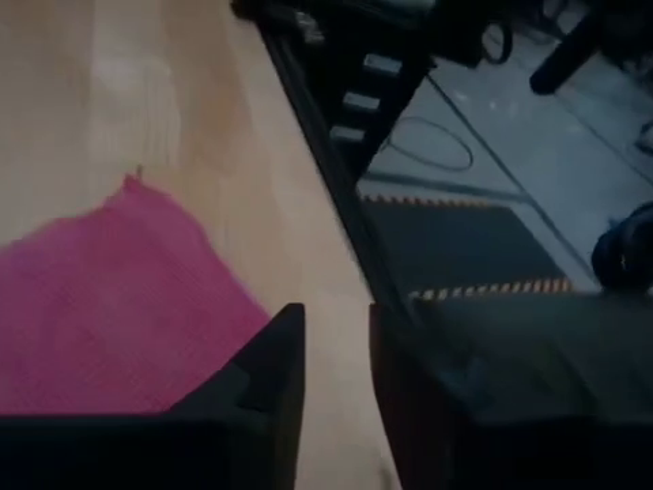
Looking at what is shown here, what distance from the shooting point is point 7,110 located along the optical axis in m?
0.180

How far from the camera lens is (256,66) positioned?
0.309 metres

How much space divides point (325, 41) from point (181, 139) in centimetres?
28.1

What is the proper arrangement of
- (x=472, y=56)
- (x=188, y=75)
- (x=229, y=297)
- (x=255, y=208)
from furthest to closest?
(x=472, y=56)
(x=188, y=75)
(x=255, y=208)
(x=229, y=297)

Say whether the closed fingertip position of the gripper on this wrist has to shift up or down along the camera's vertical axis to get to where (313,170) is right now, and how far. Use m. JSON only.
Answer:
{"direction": "up", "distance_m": 0.062}

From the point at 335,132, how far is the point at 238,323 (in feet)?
1.321

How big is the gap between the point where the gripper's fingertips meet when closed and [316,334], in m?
0.067

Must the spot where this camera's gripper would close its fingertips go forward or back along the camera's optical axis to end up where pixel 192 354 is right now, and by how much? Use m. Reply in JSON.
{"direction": "forward", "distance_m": 0.035}

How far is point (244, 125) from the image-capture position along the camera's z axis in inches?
9.84

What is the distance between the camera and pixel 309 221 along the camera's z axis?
0.219 metres

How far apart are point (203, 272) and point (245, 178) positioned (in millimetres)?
67

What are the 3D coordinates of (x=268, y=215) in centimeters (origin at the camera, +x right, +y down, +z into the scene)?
(-2.8, -1.4, 20.9)

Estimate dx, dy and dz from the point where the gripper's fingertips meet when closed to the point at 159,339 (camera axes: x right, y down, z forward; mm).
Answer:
(-58, 12, 34)

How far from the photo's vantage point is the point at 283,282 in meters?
0.184

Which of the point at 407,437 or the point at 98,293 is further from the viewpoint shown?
the point at 98,293

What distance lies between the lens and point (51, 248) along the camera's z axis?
0.482 feet

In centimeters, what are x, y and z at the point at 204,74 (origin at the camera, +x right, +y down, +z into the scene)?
(-7.6, -10.6, 27.0)

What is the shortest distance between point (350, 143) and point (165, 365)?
44.7cm

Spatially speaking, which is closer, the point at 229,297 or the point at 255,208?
the point at 229,297

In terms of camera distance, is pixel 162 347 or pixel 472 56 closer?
pixel 162 347

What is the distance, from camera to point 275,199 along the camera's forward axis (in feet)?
0.717

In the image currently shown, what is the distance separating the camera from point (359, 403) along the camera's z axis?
162 millimetres

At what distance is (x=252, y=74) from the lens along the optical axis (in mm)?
297

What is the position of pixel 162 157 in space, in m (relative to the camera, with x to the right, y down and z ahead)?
(-0.078, -0.041, 0.203)

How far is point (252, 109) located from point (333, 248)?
11.1cm

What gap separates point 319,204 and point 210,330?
0.099 m

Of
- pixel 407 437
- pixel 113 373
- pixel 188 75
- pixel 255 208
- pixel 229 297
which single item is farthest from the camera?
pixel 188 75
